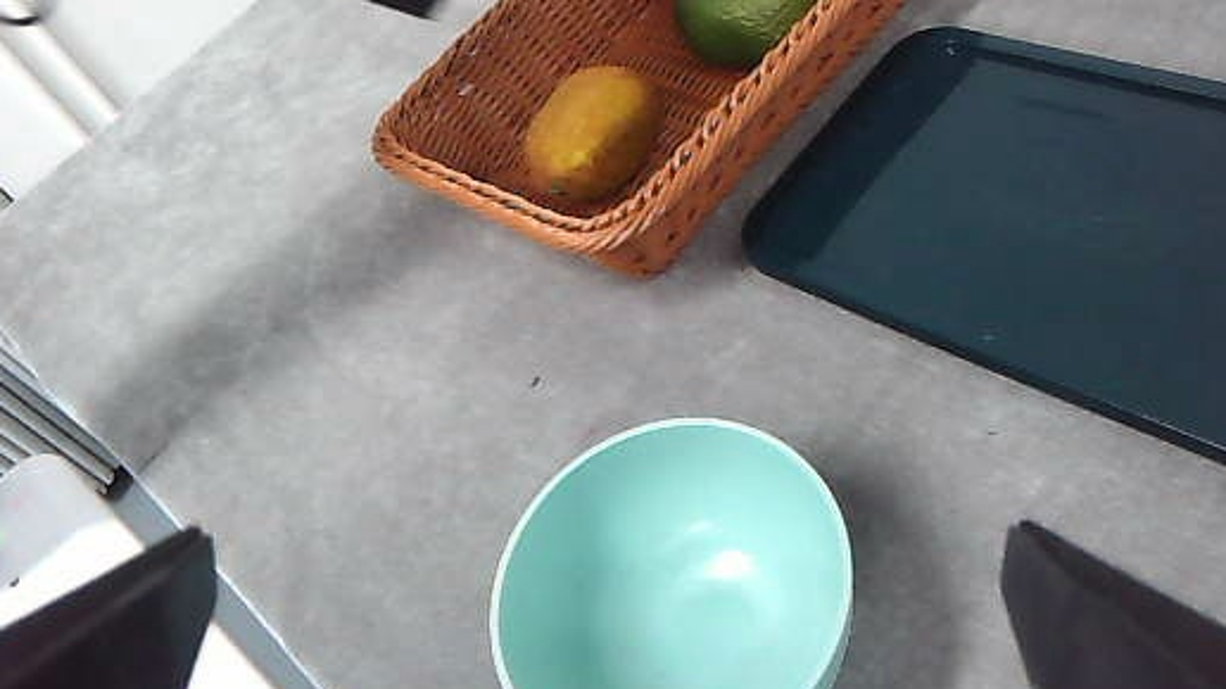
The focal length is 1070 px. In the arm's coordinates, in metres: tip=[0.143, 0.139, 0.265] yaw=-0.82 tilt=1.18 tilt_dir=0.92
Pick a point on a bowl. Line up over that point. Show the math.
Bowl: pixel (673, 602)
Going straight down, the gripper lands: below the image
Gap right in the image ~ -0.070 m
Gap up in the image ~ 0.128 m
Image right, in the arm's axes = (cos(yaw), sin(yaw)) = (cos(-0.82), sin(-0.82)) = (0.682, -0.731)
Image up, in the arm's axes = (-sin(yaw), cos(yaw)) = (0.731, 0.682)
Move = gap right * image right + gap up * image up = -0.070 * (0.682, -0.731) + 0.128 * (0.731, 0.682) = (0.046, 0.138) m
Target = tip + move = (0.143, 0.139) + (0.046, 0.138) = (0.189, 0.277) m
Distance to move = sqrt(0.046**2 + 0.138**2) = 0.145 m
Lined up already (within 0.02 m)? 0.145 >= 0.02, so no
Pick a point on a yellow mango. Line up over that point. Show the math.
Yellow mango: pixel (590, 129)
Going straight down, the gripper lands: below the image
Gap right in the image ~ -0.082 m
Gap up in the image ~ 0.346 m
Image right, in the arm's axes = (cos(yaw), sin(yaw)) = (cos(-0.82), sin(-0.82)) = (0.682, -0.731)
Image up, in the arm's axes = (-sin(yaw), cos(yaw)) = (0.731, 0.682)
Move = gap right * image right + gap up * image up = -0.082 * (0.682, -0.731) + 0.346 * (0.731, 0.682) = (0.197, 0.296) m
Target = tip + move = (0.143, 0.139) + (0.197, 0.296) = (0.340, 0.435) m
Distance to move = sqrt(0.197**2 + 0.296**2) = 0.356 m
Lined up already (within 0.02 m)? 0.356 >= 0.02, so no
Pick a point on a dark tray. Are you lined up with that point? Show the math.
Dark tray: pixel (1089, 243)
Going straight down, the gripper lands: below the image
Gap right in the image ~ 0.108 m
Gap up in the image ~ 0.246 m
Image right, in the arm's axes = (cos(yaw), sin(yaw)) = (cos(-0.82), sin(-0.82)) = (0.682, -0.731)
Image up, in the arm's axes = (-sin(yaw), cos(yaw)) = (0.731, 0.682)
Move = gap right * image right + gap up * image up = 0.108 * (0.682, -0.731) + 0.246 * (0.731, 0.682) = (0.253, 0.089) m
Target = tip + move = (0.143, 0.139) + (0.253, 0.089) = (0.396, 0.228) m
Distance to move = sqrt(0.253**2 + 0.089**2) = 0.268 m
Lined up (within 0.02 m)? 0.268 >= 0.02, so no
